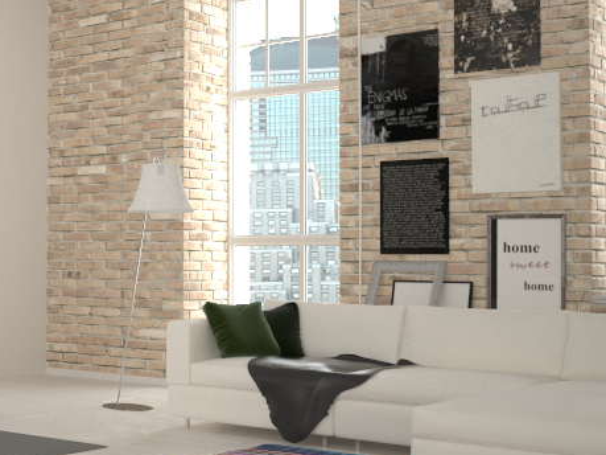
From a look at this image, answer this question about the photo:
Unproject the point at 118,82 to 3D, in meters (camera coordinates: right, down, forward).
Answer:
(-1.59, -1.28, 10.34)

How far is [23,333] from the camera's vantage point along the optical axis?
1043cm

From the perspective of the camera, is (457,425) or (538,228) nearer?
(457,425)

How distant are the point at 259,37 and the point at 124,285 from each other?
96.2 inches

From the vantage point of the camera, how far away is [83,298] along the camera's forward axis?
1048 centimetres

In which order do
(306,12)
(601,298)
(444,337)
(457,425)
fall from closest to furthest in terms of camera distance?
(457,425), (444,337), (601,298), (306,12)

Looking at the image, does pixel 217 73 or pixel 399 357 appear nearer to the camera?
pixel 399 357

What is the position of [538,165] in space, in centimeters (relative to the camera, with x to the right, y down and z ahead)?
(150, -41, 846)

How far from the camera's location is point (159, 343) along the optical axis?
10037mm

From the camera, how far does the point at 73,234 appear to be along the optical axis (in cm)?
1056

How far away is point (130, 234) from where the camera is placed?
10.2 metres

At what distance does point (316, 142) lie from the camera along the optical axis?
33.2 ft

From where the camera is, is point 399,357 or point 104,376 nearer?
point 399,357

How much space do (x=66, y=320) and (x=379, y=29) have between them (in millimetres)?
3810

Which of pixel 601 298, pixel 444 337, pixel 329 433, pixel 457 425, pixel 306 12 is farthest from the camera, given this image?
pixel 306 12

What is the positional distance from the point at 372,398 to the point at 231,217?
408cm

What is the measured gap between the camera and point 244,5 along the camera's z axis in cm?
1053

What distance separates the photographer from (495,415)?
522cm

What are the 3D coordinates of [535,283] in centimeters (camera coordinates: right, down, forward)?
(149, 37, 846)

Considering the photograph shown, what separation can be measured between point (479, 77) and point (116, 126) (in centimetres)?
322

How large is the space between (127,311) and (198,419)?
122 inches

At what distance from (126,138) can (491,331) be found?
4.23m

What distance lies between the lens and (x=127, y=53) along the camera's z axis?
33.8 feet
